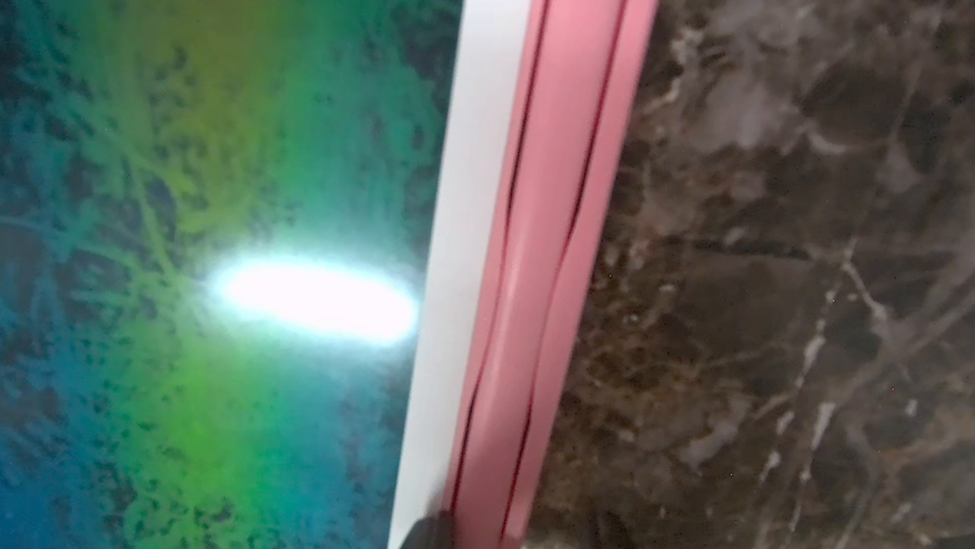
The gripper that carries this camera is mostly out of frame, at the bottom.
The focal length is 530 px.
[request] Along the approach vector, what's the offset from the TCP to the pink stylus at pixel x=582, y=82? (Unit: cm) Leave out the unit.
[reply] 1.0
[request] How far across, left or right, is the pink stylus at pixel x=582, y=82 from the jaws? (Unit: cm) Leave out the unit. Use signs: + is right.
[reply] 0.9
[request] you need to point at the pink stylus at pixel x=582, y=82 - up or down in your camera picture?
[reply] up
